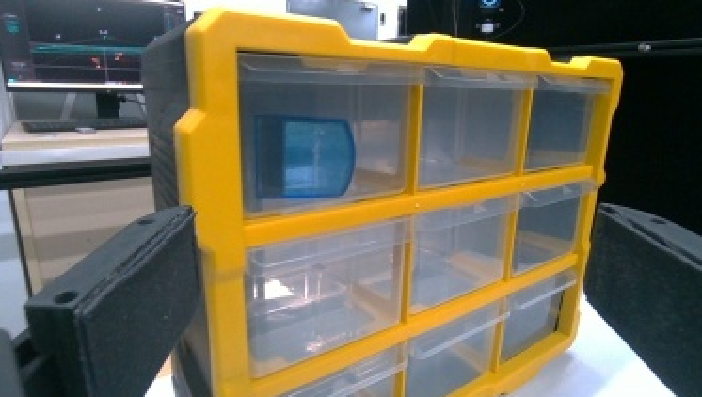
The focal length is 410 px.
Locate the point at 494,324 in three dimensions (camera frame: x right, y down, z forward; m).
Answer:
(0.128, 0.113, 0.366)

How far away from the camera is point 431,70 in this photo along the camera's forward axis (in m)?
0.248

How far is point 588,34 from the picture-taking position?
114.9cm

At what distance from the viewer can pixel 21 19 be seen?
4.338ft

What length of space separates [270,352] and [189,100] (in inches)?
5.63

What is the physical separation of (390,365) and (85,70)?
1602 mm

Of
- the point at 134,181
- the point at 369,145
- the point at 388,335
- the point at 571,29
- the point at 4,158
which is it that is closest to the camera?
the point at 369,145

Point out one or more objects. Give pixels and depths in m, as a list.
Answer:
- monitor (79, 34): 1.406 m

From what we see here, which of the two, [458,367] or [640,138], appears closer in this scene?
[458,367]

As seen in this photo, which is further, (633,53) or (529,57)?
(633,53)

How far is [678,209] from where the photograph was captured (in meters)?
1.020

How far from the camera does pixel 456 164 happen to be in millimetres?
296

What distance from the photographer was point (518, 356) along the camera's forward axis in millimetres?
415

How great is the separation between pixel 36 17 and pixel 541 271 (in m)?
1.705

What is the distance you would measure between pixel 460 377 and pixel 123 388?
13.79 inches

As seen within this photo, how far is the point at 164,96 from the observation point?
9.04 inches

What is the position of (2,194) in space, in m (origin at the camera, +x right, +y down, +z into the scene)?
(-0.927, -0.010, 1.063)

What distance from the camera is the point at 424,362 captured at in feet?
1.070
